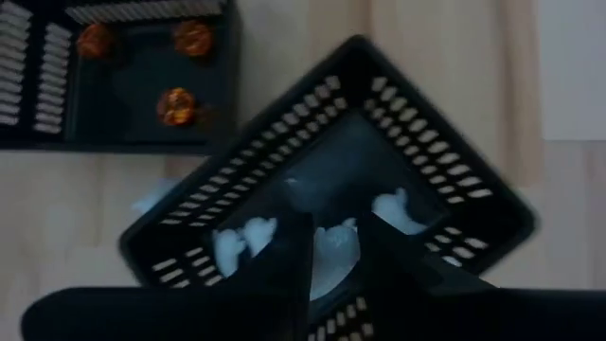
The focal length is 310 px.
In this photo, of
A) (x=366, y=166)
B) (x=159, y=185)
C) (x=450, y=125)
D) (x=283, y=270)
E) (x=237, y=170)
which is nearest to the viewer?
(x=283, y=270)

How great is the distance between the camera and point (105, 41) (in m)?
0.221

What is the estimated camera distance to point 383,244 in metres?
0.080

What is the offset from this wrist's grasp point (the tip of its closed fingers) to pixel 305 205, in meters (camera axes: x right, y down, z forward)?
(-0.011, 0.003, 0.087)

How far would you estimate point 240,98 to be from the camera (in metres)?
0.214

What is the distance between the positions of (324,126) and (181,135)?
101 mm

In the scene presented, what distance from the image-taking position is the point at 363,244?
9.9cm

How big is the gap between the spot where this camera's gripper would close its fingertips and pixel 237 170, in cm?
8.2

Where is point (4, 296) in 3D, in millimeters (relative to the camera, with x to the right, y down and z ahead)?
(-222, 92, 226)

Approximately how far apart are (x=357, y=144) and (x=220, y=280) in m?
0.122

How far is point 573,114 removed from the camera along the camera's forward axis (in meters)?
0.180

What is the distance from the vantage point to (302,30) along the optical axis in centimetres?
21.2

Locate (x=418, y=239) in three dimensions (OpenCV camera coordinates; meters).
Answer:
(0.065, 0.039, 0.178)

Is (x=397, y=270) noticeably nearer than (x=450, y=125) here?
Yes

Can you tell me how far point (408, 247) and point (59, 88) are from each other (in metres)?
0.263

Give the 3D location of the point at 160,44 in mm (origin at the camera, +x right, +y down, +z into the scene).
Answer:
(-107, -93, 226)

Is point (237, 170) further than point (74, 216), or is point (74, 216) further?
point (74, 216)

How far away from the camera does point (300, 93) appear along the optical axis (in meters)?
0.155

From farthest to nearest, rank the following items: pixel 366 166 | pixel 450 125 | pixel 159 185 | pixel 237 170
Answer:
pixel 159 185, pixel 366 166, pixel 237 170, pixel 450 125

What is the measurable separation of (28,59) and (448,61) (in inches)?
10.85

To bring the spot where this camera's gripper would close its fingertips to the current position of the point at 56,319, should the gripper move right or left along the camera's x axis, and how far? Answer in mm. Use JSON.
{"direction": "left", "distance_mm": 40}

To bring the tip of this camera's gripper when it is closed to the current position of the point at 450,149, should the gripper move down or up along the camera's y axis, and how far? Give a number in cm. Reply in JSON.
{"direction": "up", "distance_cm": 2.9}

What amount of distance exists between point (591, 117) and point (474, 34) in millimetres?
83

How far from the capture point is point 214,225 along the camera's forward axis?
201mm

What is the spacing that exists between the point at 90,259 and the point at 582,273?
0.312 metres

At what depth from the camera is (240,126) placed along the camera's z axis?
21.2 centimetres
